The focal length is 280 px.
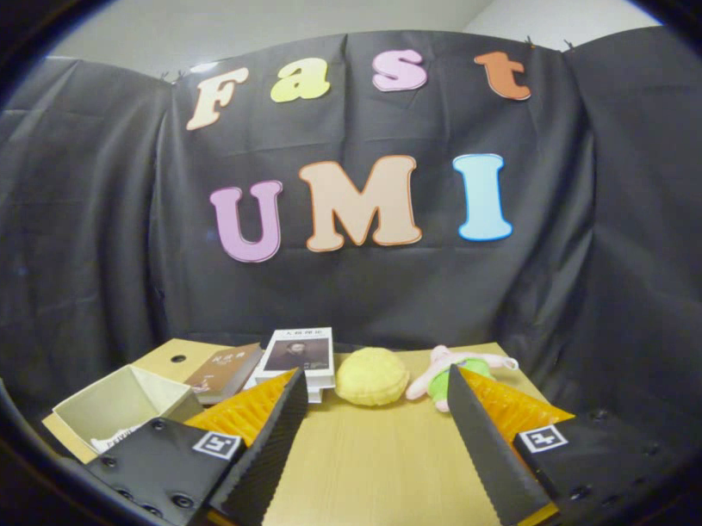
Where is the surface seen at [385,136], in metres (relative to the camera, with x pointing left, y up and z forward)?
(-0.099, 0.459, 0.805)

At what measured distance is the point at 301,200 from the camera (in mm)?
905

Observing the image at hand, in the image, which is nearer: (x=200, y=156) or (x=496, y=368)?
(x=496, y=368)

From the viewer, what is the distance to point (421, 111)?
2.502 ft

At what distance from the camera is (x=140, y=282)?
939 mm

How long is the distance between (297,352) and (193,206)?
2.615 ft

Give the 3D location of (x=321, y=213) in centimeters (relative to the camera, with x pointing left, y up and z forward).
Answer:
(9.7, 18.5, 89.9)

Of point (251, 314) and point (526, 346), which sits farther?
point (251, 314)

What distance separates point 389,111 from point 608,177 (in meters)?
0.768

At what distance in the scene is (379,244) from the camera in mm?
882

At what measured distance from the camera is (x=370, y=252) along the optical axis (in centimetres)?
89.0

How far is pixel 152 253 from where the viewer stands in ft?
3.279

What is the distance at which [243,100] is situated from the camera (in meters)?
0.871

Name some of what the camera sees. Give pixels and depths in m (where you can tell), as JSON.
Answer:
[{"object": "yellow round plush bun", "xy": [373, 376], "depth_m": 0.530}, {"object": "wooden table", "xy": [373, 469], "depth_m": 0.347}, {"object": "open pale box", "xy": [119, 404]}]

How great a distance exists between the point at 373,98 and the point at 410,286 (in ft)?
2.386

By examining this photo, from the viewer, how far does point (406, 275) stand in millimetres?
879

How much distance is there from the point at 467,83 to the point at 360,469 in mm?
1205
